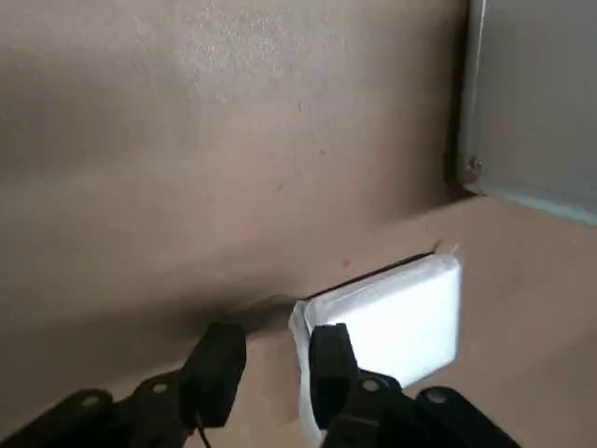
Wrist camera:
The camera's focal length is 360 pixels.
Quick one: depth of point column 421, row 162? 196 millimeters.
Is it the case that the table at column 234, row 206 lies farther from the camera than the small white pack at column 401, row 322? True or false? False.
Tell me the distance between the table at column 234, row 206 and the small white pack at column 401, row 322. 113 millimeters.
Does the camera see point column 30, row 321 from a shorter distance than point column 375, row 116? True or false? True.
